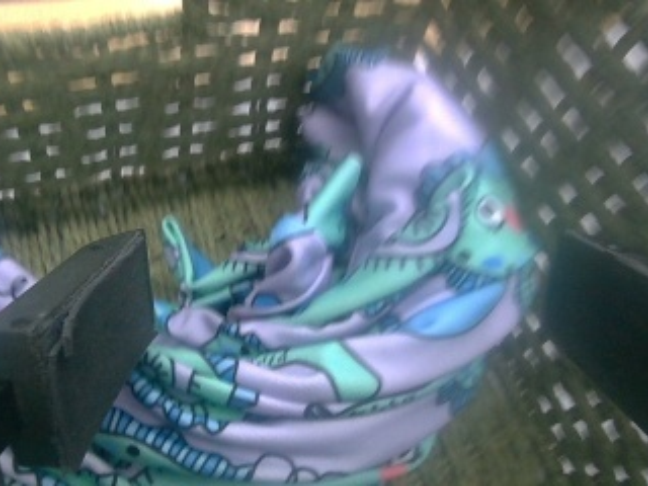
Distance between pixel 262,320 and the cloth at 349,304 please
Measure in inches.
1 inch
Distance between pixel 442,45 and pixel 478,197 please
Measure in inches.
3 inches
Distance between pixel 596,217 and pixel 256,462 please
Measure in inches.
4 inches
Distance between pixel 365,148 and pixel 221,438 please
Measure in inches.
3 inches
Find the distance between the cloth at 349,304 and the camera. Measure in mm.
104 millimeters
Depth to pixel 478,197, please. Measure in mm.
114 millimeters
